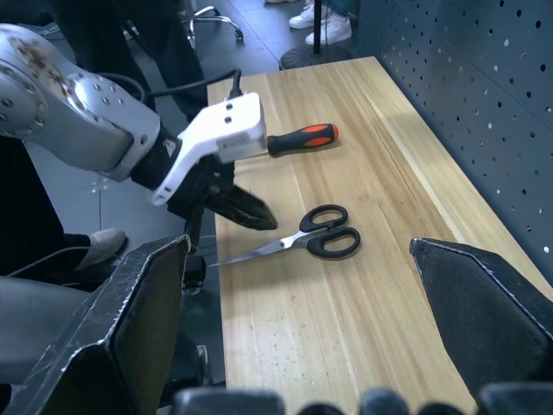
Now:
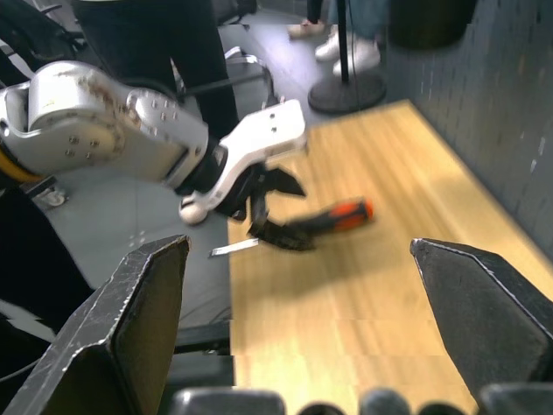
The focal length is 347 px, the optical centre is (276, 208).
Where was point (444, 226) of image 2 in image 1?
[395, 150]
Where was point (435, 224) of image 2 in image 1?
[388, 148]
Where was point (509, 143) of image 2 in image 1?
[451, 81]
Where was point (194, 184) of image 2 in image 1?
moved
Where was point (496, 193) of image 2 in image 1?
[438, 127]
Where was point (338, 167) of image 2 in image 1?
[310, 102]
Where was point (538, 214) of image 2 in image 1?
[467, 138]
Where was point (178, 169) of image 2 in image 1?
moved
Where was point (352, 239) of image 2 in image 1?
[319, 155]
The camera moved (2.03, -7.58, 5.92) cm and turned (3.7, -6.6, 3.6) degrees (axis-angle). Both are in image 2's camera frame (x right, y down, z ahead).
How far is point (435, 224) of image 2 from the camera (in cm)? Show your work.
Match in image 1: (388, 148)
Lens distortion: small
With the camera's turn undone = (388, 148) rotated by (-3.7, 6.6, -3.6) degrees = (429, 160)
Parallax in y = 160 − 224 = -64 px
Pixels from centre = 160 − 208 = -48 px
Depth = (focal length × move down − pixels from centre × move ahead) ÷ parallax = (347 × (-7.58) − (-48) × 5.92) ÷ (-64) = (-2630.26 − (-284.16)) ÷ (-64) = -2346.1 ÷ (-64) = 36.7 cm
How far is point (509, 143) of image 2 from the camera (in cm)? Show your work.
Match in image 1: (451, 81)
Lens distortion: small
With the camera's turn undone = (451, 81) rotated by (-3.7, 6.6, -3.6) degrees = (491, 86)
Parallax in y = 86 − 143 = -57 px
Pixels from centre = 86 − 208 = -122 px
Depth = (focal length × move down − pixels from centre × move ahead) ÷ parallax = (347 × (-7.58) − (-122) × 5.92) ÷ (-57) = (-2630.26 − (-722.24)) ÷ (-57) = -1908.02 ÷ (-57) = 33.5 cm
